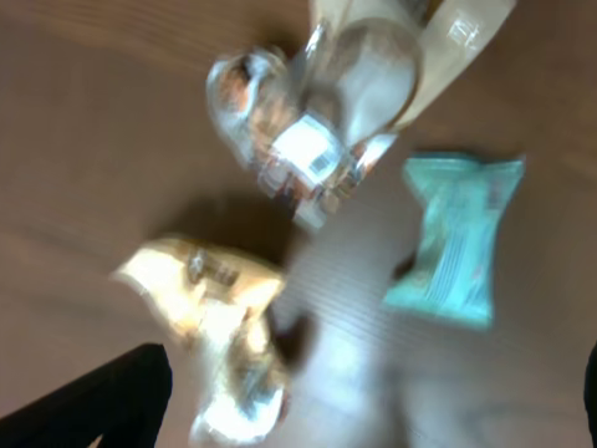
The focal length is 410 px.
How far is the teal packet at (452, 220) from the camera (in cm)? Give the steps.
Real size ≈ 12.5 cm
Opposite edges: (433, 317), (466, 157)
Apparent size = √((466 - 433)² + (317 - 157)²) = 163 px
Depth = focal length × real size / apparent size = 410 × 12.5 / 163 = 31.4 cm
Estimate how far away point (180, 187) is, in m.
0.358
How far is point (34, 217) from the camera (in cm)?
38.2
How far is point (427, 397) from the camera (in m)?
0.352
